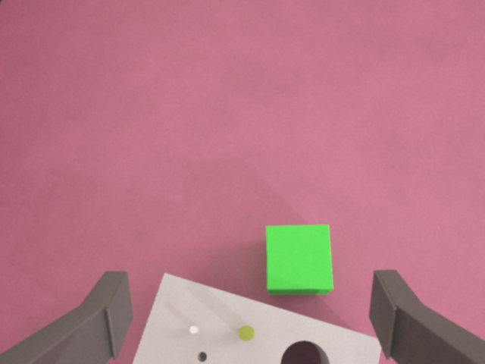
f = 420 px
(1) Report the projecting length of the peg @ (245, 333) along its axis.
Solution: 2 cm
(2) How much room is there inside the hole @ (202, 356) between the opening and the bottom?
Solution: 1 cm
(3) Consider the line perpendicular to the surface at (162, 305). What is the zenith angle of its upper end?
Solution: 0 deg
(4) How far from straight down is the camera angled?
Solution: 20 deg
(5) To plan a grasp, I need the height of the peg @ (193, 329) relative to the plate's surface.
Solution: 1 cm
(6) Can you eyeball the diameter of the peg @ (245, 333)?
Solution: 1 cm
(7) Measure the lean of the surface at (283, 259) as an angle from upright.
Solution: 90 deg
